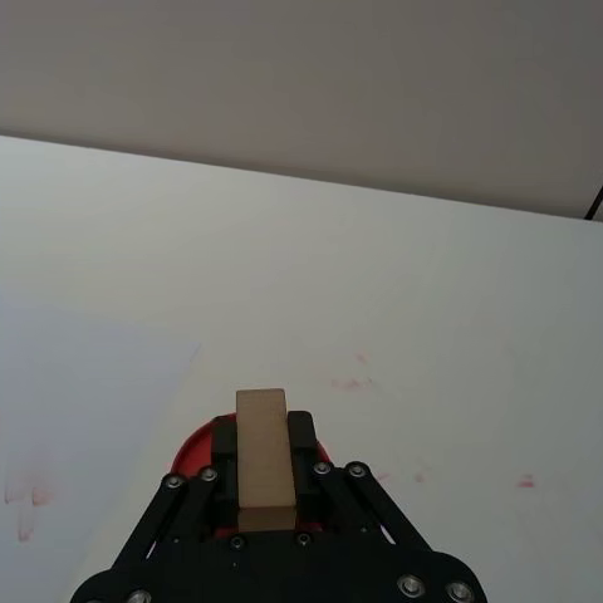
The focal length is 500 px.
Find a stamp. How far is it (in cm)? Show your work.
Position in the image: (261, 461)
Opposite edges: (238, 460), (291, 458)
Size in the image = sqrt((291 - 238)**2 + (460 - 458)**2) = 53 px
Real size ~ 1.6 cm
Depth = focal length * real size / size in the image = 500 * 1.6 / 53 = 15.1 cm
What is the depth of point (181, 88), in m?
0.362
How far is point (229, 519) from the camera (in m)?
0.142
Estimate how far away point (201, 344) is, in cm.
25.4
